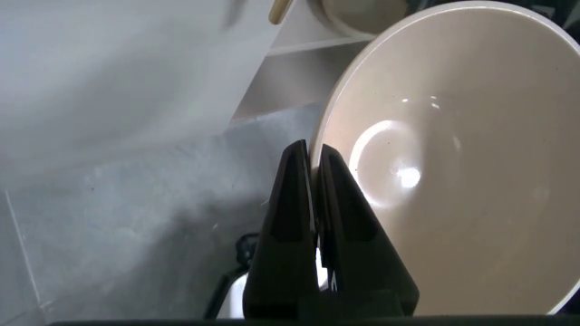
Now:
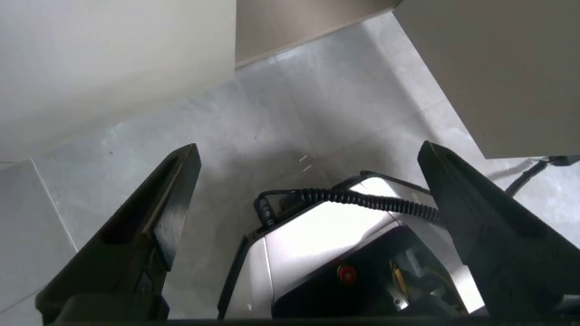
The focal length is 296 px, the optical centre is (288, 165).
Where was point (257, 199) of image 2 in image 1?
[240, 241]
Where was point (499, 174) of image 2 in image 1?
hidden
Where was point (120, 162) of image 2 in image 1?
[99, 199]
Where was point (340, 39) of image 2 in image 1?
[310, 109]
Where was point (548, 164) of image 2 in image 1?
hidden
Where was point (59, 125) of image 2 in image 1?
[65, 160]
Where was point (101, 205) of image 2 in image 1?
[73, 241]
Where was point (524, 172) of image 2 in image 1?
hidden
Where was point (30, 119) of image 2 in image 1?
[49, 153]
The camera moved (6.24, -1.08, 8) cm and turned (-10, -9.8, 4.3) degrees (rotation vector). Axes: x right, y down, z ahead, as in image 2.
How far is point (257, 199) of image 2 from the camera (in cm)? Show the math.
In image 1: (240, 241)
Lens distortion: small
Corrected for the turn = (240, 241) rotated by (10, 9.8, -4.3) degrees = (295, 189)
Disparity in x = 295 - 257 = 38 px
Pixels from centre = 295 - 288 = 7 px
Depth = (focal length * move right - pixels from centre * move ahead) / disparity = (296 * 6.24 - 7 * 8) / 38 = (1847.04 - 56) / 38 = 1791.04 / 38 = 47.1 cm
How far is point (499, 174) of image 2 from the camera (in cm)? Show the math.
In image 1: hidden, so can't triangulate
Estimated depth ~ 80.8 cm
